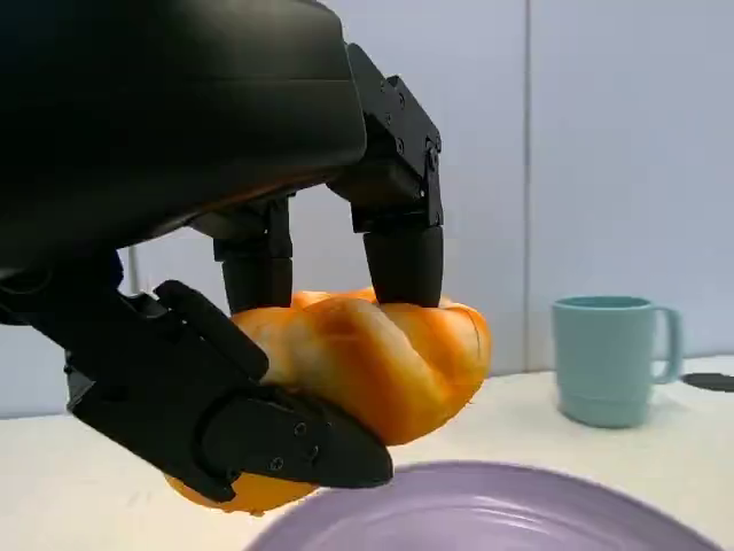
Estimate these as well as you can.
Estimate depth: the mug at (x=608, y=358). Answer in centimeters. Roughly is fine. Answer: 32 cm
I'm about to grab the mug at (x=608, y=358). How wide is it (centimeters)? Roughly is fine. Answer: 9 cm
